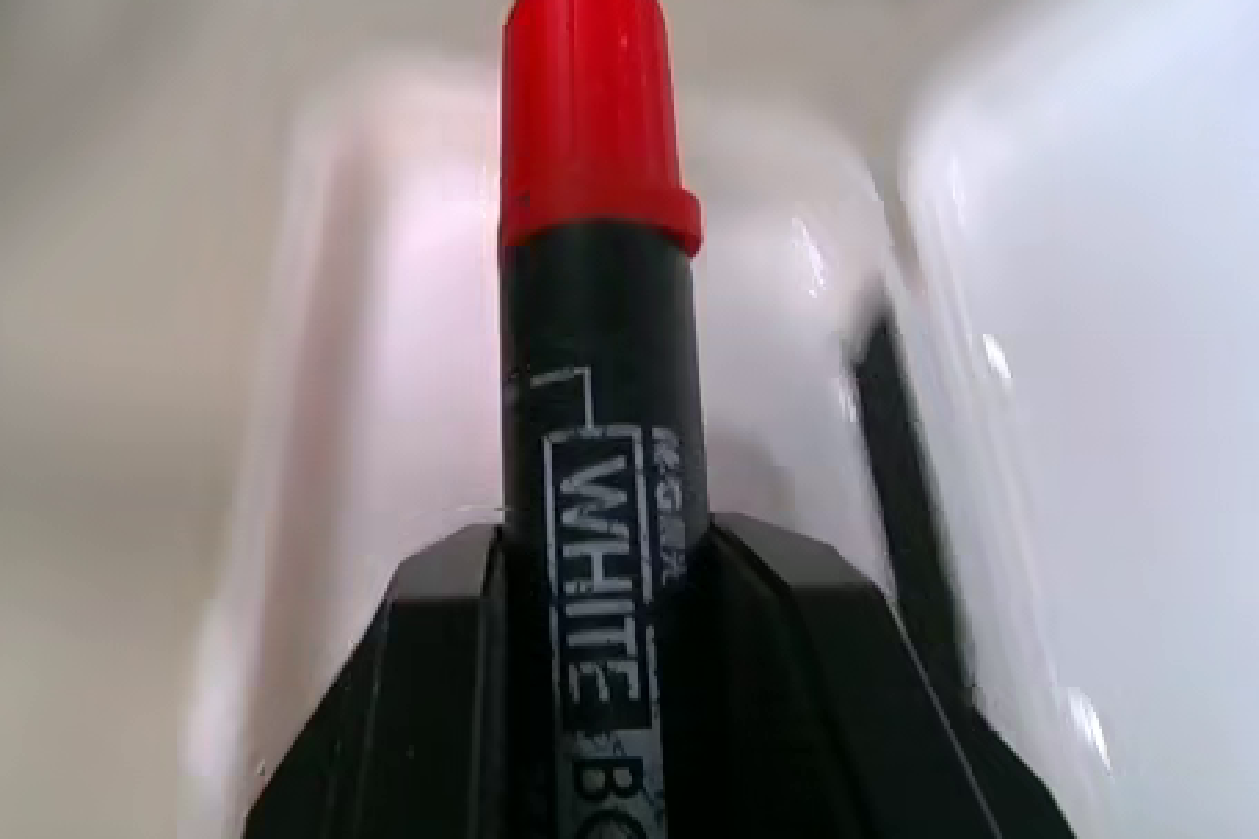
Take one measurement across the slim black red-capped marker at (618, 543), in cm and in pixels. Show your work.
True span ≈ 1.6 cm
Opposite edges: (506, 545), (699, 543)
Span in pixels = √((699 − 506)² + (545 − 543)²) = 193 px
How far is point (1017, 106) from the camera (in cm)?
16.9
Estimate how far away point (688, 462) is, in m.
0.090
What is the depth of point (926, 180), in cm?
17.9
